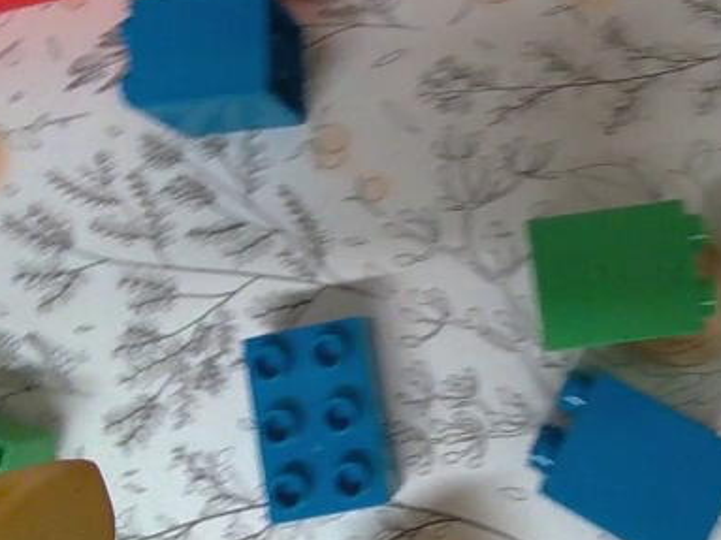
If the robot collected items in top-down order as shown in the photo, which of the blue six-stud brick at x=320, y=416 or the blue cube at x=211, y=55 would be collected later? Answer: The blue six-stud brick.
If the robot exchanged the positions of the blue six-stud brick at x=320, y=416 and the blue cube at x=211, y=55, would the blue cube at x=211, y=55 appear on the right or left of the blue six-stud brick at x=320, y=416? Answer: Right.
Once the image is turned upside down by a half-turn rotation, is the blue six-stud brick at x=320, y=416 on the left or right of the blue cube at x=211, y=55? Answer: Left.
